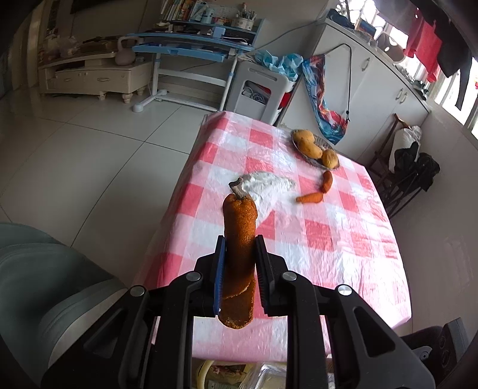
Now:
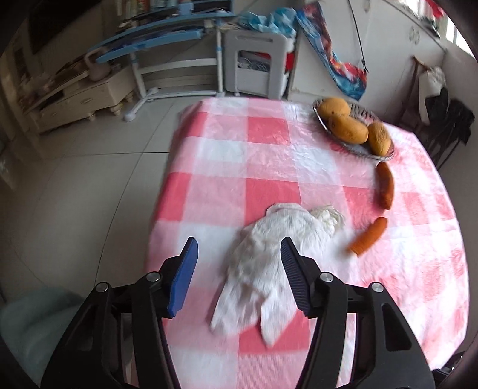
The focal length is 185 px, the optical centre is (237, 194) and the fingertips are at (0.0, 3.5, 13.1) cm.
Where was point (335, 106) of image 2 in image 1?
[304, 134]
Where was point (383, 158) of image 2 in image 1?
[329, 169]
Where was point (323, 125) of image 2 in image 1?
[294, 144]
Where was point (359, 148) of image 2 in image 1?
[314, 161]
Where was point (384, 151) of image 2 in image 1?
[331, 166]
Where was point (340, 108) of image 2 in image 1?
[307, 136]
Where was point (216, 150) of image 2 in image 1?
[232, 140]
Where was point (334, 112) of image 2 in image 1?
[302, 138]
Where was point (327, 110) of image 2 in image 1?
[299, 136]
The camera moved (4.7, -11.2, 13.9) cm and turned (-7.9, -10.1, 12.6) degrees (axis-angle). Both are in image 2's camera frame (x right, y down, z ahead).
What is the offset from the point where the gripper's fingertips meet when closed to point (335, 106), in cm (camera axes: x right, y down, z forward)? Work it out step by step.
Match in image 1: (304, 134)
Lens distortion: too large to triangulate
Depth by eye ≈ 23.4 cm
Right of the camera ≈ 15.1 cm
Down from the camera ≈ -13.7 cm
From the fingertips = (right, down, depth) − fingertips = (15.1, -13.7, 23.4) − (0.0, 3.5, 13.1) = (15.1, -17.2, 10.3) cm
Between the fingers? no
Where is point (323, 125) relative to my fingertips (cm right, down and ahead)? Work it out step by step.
Match in image 1: (294, 144)
Lens distortion: too large to triangulate
Depth by eye ≈ 22.8 cm
Right of the camera ≈ 12.2 cm
Down from the camera ≈ -9.8 cm
From the fingertips = (right, down, depth) − fingertips = (12.2, -9.8, 22.8) − (0.0, 3.5, 13.1) = (12.2, -13.3, 9.7) cm
Between the fingers? no
